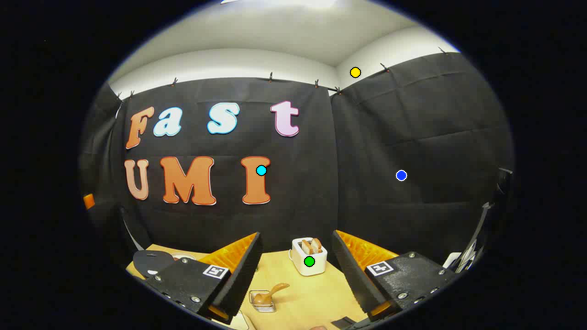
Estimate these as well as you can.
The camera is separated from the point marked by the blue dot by 60.7 cm.
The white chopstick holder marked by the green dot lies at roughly 48.7 cm from the camera.
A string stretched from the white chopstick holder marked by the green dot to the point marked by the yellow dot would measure 229.9 cm.
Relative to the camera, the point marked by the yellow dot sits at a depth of 146.1 cm.
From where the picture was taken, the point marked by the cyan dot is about 82.9 cm away.
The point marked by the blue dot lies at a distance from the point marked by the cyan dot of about 77.1 cm.
